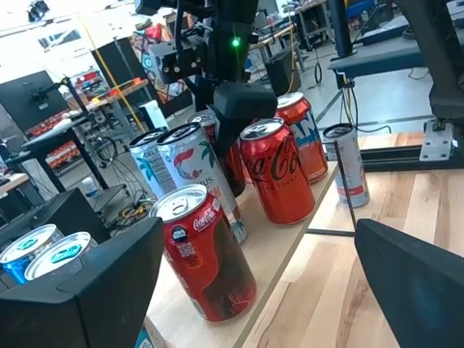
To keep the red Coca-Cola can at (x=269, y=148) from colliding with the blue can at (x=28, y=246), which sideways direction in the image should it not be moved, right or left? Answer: Left.
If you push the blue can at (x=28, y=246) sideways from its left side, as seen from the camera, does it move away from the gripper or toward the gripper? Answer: Toward the gripper.
